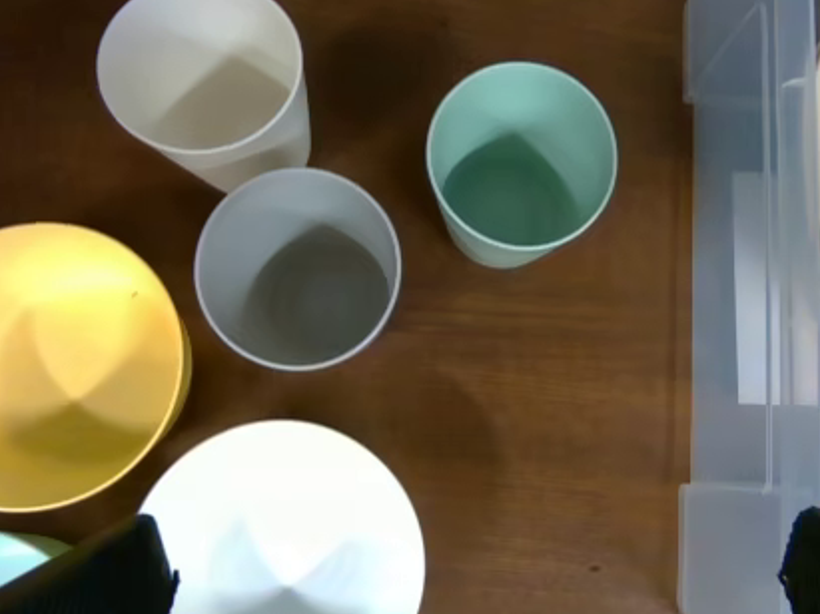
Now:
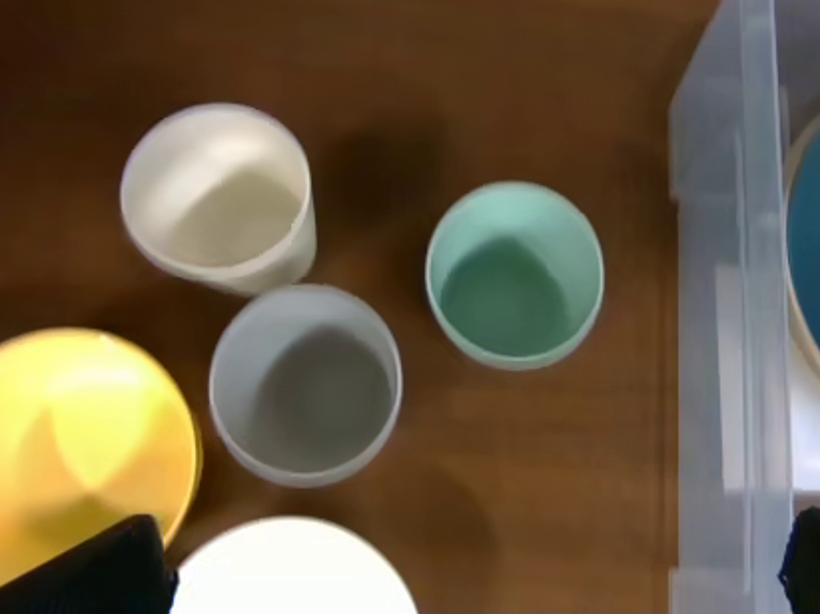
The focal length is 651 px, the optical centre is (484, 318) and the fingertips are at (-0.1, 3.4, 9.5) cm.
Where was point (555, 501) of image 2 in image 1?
[561, 411]
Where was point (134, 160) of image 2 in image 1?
[114, 30]
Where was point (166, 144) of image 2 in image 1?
[149, 17]
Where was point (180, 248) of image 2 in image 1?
[166, 134]
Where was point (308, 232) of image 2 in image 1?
[301, 118]
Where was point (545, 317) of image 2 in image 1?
[551, 211]
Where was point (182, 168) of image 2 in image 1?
[169, 52]
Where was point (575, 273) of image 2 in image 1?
[584, 164]
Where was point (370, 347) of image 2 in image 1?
[367, 247]
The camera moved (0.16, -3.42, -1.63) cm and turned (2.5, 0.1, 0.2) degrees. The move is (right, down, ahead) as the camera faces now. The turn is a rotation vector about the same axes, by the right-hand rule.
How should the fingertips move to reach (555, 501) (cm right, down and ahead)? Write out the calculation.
Same point in image 1: (561, 411)
Lens distortion: small
Without the rotation = (561, 411) rotated by (-2.5, -0.1, -0.2) degrees = (561, 440)
Parallax in y = 440 - 501 = -61 px
Pixels from centre = 440 - 318 = 122 px
Depth = (focal length · move down - pixels from centre · move ahead) / parallax = (651 · (-3.42) - 122 · (-1.63)) / (-61) = (-2226.42 - (-198.86)) / (-61) = -2027.56 / (-61) = 33.2 cm
Right of the camera = (x - centre x) · depth / focal length = (555 - 484) · 33.2 / 651 = 3.6 cm
Down from the camera = (y - centre y) · depth / focal length = (501 - 318) · 33.2 / 651 = 9.3 cm
From the fingertips = (right, down, depth) - fingertips = (3.6, 9.3, 33.2) - (-0.1, 3.4, 9.5) = (3.7, 5.9, 23.7) cm
Between the fingers? no
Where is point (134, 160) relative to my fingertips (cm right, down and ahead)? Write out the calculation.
Same point in image 1: (114, 30)
Lens distortion: small
Without the rotation = (114, 30) rotated by (-2.5, -0.1, -0.2) degrees = (118, 64)
Parallax in y = 64 - 160 = -96 px
Pixels from centre = 64 - 318 = -254 px
Depth = (focal length · move down - pixels from centre · move ahead) / parallax = (651 · (-3.42) - (-254) · (-1.63)) / (-96) = (-2226.42 - 414.02) / (-96) = -2640.44 / (-96) = 27.5 cm
Right of the camera ≈ -14.9 cm
Down from the camera ≈ -6.8 cm
From the fingertips = (right, down, depth) - fingertips = (-14.9, -6.8, 27.5) - (-0.1, 3.4, 9.5) = (-14.8, -10.2, 18.0) cm
Between the fingers? no
